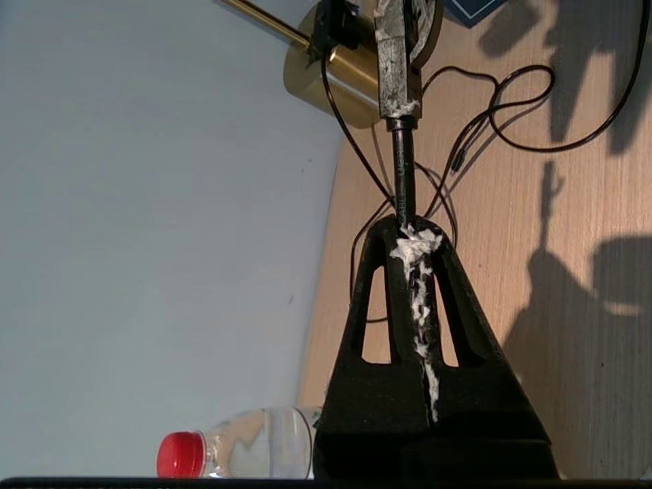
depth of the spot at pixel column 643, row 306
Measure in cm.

26

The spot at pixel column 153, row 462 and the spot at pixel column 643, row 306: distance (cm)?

46

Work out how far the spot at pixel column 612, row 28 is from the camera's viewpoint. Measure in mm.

321

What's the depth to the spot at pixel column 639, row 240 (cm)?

27

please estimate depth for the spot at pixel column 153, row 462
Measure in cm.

45

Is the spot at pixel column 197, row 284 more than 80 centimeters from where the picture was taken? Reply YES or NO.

NO

